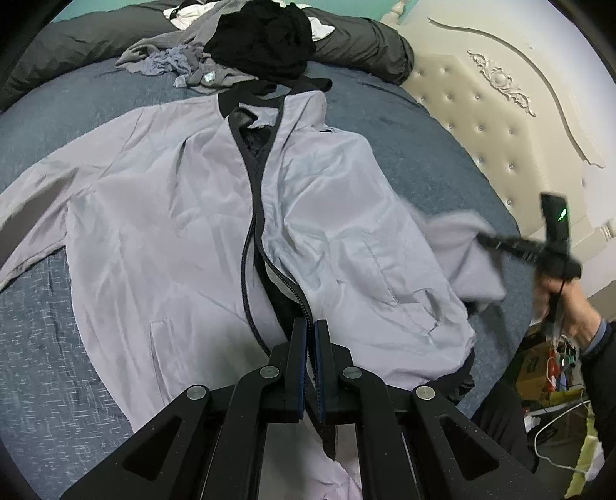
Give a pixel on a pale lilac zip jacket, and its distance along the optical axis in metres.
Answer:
(185, 215), 0.204 metres

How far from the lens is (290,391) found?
68 mm

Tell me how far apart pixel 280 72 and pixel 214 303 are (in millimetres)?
578

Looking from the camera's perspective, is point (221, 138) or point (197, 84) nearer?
point (221, 138)

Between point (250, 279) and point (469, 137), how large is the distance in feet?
3.151

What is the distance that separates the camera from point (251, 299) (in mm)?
208

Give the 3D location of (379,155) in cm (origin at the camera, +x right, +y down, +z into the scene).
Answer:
(15.9, -23.0, 47.3)

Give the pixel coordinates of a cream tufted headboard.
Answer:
(501,115)

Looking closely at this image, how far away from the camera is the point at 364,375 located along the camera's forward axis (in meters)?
0.072

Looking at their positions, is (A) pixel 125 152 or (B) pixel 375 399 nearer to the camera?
(B) pixel 375 399

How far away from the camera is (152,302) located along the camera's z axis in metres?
0.170

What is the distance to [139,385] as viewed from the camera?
0.426 ft

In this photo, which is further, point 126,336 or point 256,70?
point 256,70

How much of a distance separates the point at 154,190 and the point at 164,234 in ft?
0.158

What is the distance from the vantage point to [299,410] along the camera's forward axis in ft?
0.202

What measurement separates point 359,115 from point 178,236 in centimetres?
55.8

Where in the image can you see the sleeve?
(462,254)

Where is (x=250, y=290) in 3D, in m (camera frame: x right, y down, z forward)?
(-0.052, 0.029, 0.210)

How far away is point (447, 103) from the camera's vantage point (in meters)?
0.689

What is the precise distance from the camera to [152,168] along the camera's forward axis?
195 mm
